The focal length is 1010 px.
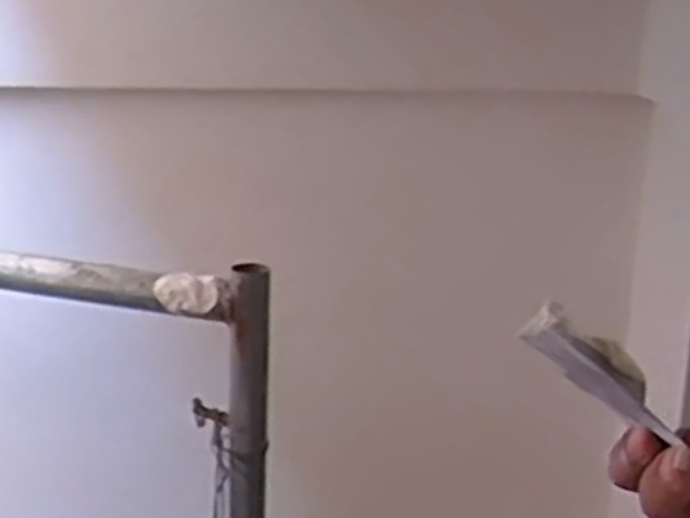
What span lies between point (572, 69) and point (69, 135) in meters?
0.755

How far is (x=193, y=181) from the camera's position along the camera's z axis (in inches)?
64.14

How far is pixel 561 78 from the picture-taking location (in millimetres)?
1406

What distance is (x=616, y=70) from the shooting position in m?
1.367

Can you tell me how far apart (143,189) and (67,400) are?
34.9cm

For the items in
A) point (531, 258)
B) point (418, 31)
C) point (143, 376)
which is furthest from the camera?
point (531, 258)

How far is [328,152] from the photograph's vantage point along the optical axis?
1.597 metres

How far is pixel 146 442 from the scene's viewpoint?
63.26 inches

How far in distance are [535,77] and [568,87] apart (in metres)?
0.050

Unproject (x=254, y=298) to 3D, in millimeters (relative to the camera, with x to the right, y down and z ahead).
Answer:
(-90, 39, 1005)

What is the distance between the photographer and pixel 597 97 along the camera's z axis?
142.2cm

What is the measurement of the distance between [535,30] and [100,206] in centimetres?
74.2

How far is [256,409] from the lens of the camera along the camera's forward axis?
1.044 metres

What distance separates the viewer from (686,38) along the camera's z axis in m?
1.280

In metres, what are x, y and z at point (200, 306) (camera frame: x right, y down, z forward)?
(-0.145, 0.047, 1.017)

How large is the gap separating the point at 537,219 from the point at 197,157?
1.910ft

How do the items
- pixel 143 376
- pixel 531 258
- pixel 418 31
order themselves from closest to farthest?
pixel 418 31
pixel 143 376
pixel 531 258

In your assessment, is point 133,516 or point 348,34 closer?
point 348,34

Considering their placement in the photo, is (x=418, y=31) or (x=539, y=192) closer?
(x=418, y=31)

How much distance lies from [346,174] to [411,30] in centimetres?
30.1

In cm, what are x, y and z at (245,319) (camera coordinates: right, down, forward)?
(-9.9, 6.0, 101.3)

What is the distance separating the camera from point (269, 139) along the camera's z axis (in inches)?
62.02

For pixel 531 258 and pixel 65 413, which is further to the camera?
pixel 531 258
